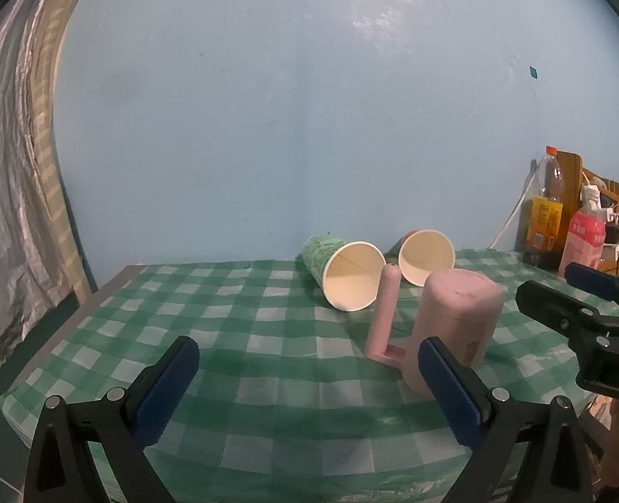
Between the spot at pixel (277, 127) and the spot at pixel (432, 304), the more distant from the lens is the spot at pixel (277, 127).
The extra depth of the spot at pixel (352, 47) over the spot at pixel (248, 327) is 0.067 m.
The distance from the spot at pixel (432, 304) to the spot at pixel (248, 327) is 0.194 m.
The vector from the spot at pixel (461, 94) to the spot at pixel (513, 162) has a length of 0.193 m.
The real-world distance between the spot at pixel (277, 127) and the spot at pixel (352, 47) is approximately 0.197 m.
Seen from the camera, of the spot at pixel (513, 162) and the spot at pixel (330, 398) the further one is the spot at pixel (513, 162).
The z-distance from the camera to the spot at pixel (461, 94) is 0.375 m.
